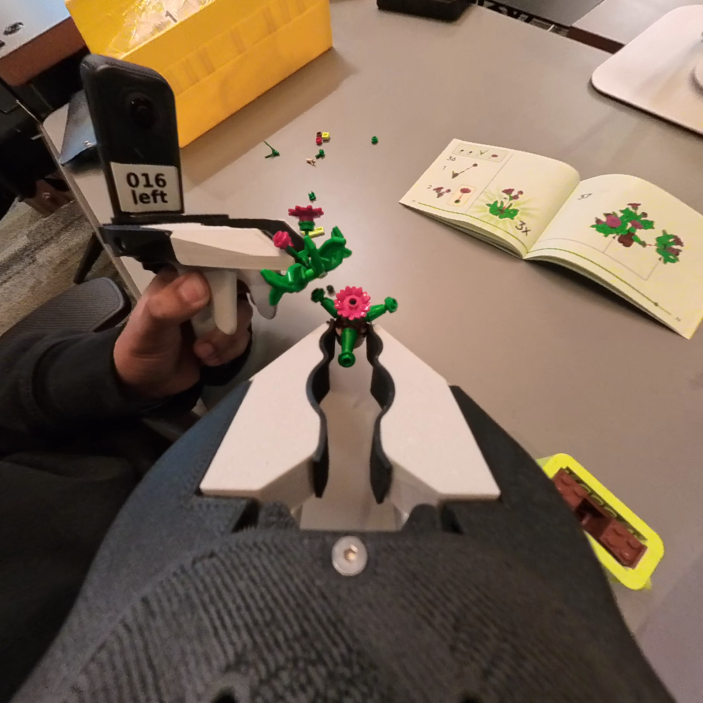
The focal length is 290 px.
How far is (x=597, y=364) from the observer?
0.752 ft

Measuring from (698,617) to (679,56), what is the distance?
50.6 cm

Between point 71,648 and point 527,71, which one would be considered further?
point 527,71

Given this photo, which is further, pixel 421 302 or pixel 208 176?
pixel 208 176

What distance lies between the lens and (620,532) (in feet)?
0.525

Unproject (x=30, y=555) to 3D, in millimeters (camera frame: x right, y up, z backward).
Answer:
(-186, -119, -171)

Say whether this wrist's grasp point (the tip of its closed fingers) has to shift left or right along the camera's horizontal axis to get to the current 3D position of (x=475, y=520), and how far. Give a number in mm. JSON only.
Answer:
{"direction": "right", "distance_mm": 25}

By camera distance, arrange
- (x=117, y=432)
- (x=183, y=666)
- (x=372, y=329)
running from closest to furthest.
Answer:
(x=183, y=666) < (x=372, y=329) < (x=117, y=432)

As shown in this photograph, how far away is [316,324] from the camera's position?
0.282 metres

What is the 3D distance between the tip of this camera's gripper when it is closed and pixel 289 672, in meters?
0.128

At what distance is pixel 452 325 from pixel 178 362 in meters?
0.225

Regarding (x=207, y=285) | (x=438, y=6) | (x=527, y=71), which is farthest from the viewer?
(x=438, y=6)

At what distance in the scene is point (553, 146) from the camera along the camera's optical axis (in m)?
0.305

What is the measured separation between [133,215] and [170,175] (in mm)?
39

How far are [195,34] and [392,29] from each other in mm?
269

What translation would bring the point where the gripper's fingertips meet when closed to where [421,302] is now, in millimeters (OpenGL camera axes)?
(65, 30, -119)

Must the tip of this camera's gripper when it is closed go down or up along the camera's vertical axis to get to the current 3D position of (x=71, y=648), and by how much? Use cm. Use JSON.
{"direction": "down", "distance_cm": 5.8}

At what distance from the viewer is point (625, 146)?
290mm

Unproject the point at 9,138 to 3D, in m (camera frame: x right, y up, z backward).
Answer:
(-0.821, 0.512, -0.709)

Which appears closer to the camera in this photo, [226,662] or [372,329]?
[226,662]

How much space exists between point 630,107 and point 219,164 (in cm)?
46.7

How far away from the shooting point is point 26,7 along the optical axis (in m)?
0.498

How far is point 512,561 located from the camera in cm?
4.9

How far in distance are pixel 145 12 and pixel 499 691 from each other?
66.6cm

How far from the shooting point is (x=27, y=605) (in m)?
0.158

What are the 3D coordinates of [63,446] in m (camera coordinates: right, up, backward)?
(-0.244, -0.081, -0.250)

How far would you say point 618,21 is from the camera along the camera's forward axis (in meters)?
0.348
